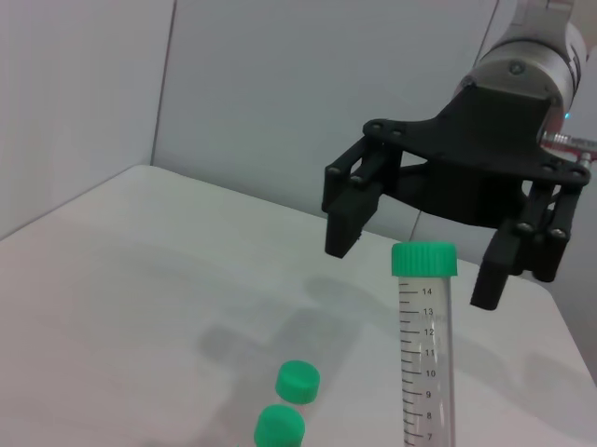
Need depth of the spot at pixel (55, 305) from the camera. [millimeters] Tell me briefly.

About 458 mm from the camera.

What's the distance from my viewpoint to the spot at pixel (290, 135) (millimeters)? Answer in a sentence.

The spot at pixel (290, 135) sits about 752 mm away.

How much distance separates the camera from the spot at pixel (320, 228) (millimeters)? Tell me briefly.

Close to 737 mm.

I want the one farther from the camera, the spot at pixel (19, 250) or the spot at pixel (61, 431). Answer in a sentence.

The spot at pixel (19, 250) is the farther one.

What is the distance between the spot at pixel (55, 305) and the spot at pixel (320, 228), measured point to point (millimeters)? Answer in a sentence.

The distance is about 364 mm.

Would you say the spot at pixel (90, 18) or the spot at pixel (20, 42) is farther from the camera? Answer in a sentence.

That's the spot at pixel (90, 18).

